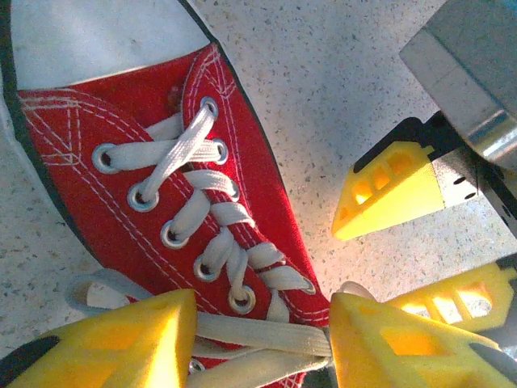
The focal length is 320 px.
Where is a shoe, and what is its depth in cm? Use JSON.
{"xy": [130, 120], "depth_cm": 10.0}
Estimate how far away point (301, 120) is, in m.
0.19
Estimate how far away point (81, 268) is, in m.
0.13
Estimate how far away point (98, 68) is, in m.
0.10
